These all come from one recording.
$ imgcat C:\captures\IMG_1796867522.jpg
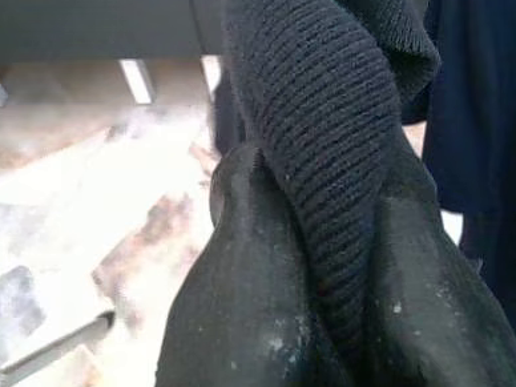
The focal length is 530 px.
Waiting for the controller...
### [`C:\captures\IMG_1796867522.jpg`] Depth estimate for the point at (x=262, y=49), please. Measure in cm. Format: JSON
{"estimate_cm": 6.6}

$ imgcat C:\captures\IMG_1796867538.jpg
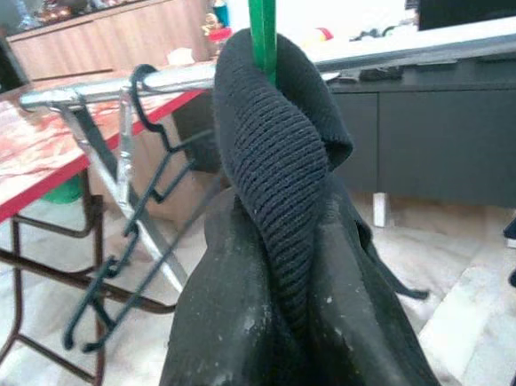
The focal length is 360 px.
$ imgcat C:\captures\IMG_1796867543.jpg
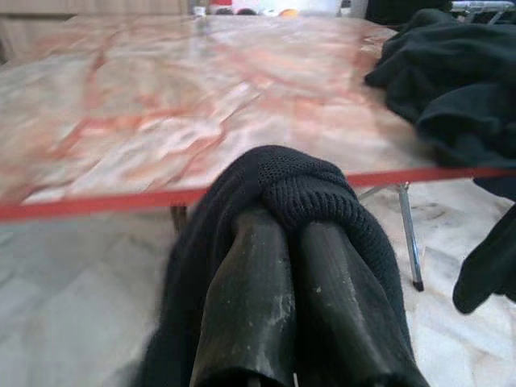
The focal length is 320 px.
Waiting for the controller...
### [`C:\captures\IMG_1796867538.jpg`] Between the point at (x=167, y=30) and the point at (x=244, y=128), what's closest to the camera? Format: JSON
{"estimate": "point at (x=244, y=128)"}

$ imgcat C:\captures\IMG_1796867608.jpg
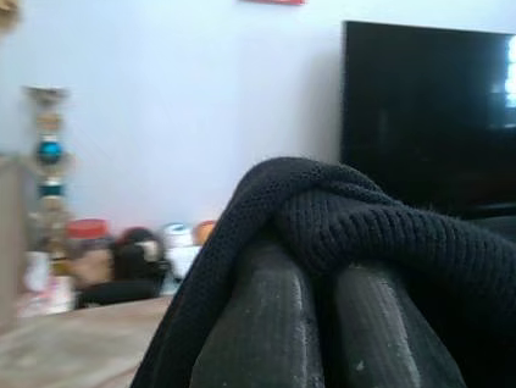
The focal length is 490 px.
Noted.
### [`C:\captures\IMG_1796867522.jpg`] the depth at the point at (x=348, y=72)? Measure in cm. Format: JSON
{"estimate_cm": 6.1}

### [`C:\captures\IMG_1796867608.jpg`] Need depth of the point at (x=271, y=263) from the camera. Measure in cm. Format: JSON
{"estimate_cm": 7.6}

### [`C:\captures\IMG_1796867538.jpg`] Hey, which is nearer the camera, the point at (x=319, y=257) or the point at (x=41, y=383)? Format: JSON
{"estimate": "point at (x=319, y=257)"}

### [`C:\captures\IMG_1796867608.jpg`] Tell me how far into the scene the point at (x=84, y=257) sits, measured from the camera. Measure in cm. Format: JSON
{"estimate_cm": 113.3}

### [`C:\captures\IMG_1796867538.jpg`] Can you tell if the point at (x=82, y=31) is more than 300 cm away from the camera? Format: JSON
{"estimate": false}

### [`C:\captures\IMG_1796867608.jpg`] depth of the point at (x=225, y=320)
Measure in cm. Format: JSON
{"estimate_cm": 6.7}

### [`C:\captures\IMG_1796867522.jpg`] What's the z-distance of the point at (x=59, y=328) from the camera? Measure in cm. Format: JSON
{"estimate_cm": 93.0}

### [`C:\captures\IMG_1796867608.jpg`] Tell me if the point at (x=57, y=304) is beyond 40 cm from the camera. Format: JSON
{"estimate": true}

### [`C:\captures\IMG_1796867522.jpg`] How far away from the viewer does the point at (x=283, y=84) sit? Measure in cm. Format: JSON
{"estimate_cm": 6.3}

